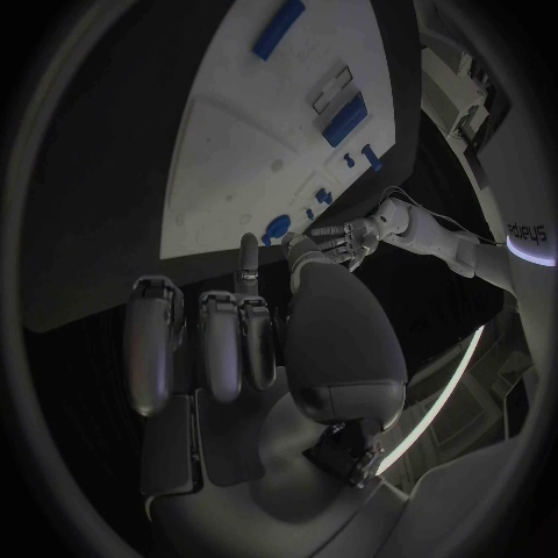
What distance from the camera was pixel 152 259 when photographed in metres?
0.219

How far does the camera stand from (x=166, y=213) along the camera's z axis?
0.551 feet

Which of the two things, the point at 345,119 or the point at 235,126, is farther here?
the point at 345,119

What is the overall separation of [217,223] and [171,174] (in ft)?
0.374

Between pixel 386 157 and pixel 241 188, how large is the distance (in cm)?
38.1

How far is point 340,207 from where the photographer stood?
0.437 m

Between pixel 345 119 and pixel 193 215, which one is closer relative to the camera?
pixel 345 119

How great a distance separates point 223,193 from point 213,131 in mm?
73

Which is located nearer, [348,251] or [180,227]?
[180,227]

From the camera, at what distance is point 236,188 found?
0.187m

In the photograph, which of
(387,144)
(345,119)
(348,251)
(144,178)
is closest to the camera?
(144,178)

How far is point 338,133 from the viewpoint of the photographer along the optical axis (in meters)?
0.153

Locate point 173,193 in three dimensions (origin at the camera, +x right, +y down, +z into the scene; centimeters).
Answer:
(-11.1, -7.4, 14.0)

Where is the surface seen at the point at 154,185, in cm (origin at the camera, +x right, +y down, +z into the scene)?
(-13.6, -8.4, 13.2)

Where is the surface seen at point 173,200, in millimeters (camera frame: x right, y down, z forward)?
(-115, -71, 147)

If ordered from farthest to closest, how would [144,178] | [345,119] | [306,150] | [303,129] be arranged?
[306,150]
[303,129]
[345,119]
[144,178]

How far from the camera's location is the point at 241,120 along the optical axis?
0.383 feet

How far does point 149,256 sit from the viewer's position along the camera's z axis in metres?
0.208

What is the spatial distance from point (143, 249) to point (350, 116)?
1.061 feet

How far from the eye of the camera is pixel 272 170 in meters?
0.190

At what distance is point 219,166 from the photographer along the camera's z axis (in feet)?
0.482

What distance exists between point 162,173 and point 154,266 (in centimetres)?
16.2

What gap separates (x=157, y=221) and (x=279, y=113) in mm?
189
